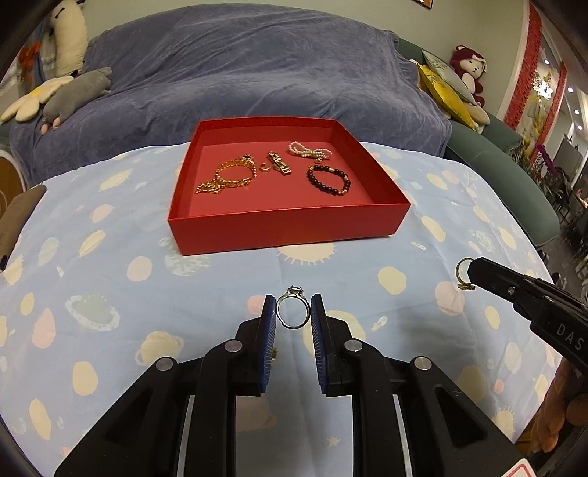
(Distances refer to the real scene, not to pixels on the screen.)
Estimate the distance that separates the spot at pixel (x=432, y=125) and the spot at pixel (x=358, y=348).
1.218 m
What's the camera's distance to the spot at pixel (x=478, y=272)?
0.120 m
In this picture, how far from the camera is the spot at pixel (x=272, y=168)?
0.319 m
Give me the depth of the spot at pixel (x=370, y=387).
0.057 m
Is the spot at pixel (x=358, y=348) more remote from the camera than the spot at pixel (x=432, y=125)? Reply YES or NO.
NO
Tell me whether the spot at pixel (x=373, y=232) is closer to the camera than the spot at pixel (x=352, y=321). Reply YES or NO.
NO
